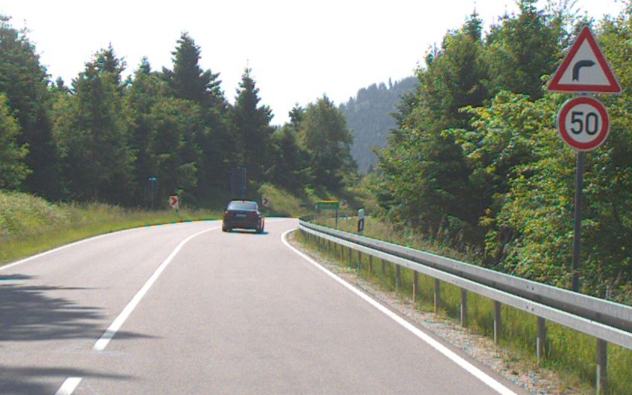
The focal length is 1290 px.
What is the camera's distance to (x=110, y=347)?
1273 cm

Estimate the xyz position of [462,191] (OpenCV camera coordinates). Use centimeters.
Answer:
(513, -20, 4573)

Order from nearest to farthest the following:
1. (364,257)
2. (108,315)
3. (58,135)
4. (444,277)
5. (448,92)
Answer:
1. (108,315)
2. (444,277)
3. (364,257)
4. (448,92)
5. (58,135)

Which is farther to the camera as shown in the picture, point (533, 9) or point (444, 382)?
point (533, 9)

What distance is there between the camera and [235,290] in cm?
2066

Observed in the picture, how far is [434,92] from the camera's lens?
49908 mm

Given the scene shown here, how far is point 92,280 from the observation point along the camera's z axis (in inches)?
883

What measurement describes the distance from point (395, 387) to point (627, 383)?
6.25 ft

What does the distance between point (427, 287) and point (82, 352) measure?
9316mm

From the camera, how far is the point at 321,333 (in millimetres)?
14338

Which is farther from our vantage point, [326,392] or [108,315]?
[108,315]

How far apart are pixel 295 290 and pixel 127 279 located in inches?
131

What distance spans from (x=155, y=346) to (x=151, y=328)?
1763 millimetres

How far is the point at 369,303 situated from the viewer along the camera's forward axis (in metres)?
18.3

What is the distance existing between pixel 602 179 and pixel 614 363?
12570 mm

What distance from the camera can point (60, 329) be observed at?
1450 centimetres

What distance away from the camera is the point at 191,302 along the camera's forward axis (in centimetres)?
1816

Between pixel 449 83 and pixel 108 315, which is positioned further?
pixel 449 83

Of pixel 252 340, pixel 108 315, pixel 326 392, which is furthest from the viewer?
pixel 108 315

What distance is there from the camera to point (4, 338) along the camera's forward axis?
44.7 feet

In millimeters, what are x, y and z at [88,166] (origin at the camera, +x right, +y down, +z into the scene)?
(-13831, -1784, 77836)

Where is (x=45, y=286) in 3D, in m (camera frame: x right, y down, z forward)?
(-4.55, 1.42, 21.49)

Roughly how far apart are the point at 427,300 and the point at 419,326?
4043 millimetres
